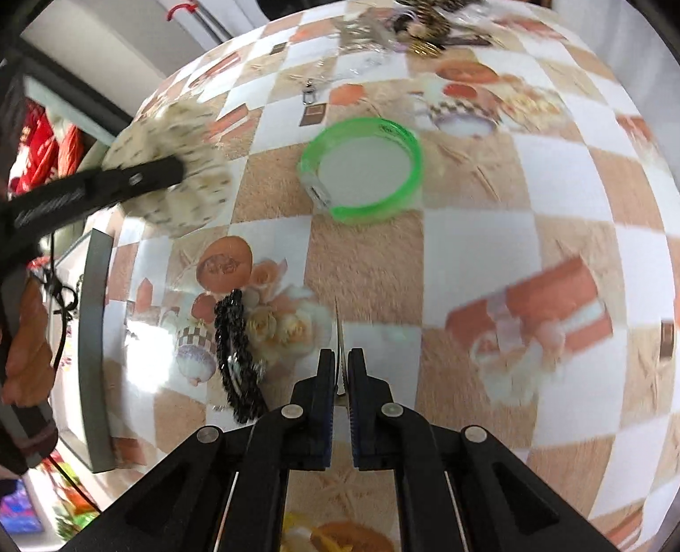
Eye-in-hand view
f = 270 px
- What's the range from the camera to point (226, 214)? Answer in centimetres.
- about 19.0 centimetres
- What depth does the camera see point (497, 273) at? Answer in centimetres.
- about 12.4 centimetres
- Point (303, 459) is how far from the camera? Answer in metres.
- about 0.059 metres
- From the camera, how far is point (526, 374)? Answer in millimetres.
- about 107 millimetres
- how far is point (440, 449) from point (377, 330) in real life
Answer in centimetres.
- about 7.9 centimetres
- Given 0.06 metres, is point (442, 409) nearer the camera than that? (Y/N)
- N
